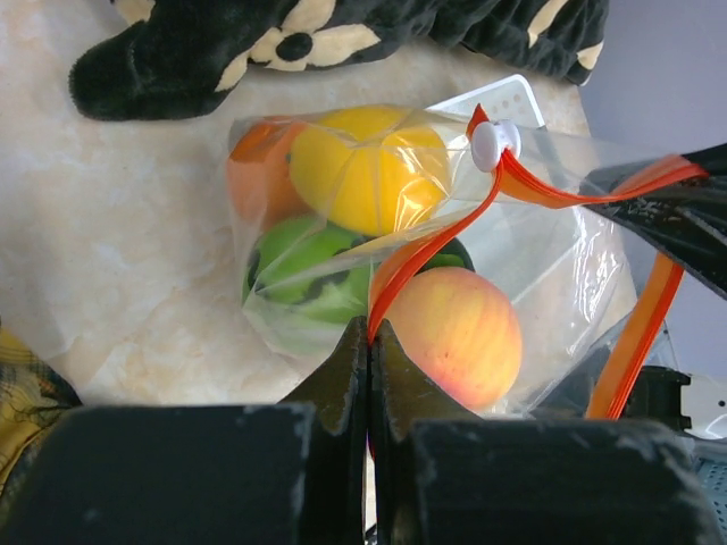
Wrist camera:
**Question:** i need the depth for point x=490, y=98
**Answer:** 50.5 centimetres or so.

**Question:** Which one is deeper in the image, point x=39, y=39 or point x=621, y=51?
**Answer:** Point x=621, y=51 is farther.

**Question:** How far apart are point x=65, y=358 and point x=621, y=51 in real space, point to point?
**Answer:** Somewhere around 84.0 centimetres.

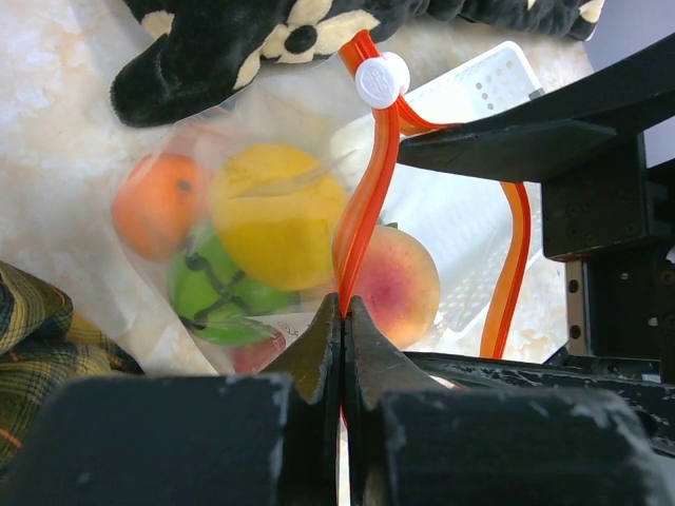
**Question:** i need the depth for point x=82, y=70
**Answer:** 33.6 centimetres or so.

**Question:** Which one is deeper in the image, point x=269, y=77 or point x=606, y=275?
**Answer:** Point x=269, y=77 is farther.

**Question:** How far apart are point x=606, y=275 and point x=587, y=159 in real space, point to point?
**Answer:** Somewhere around 5.0 centimetres.

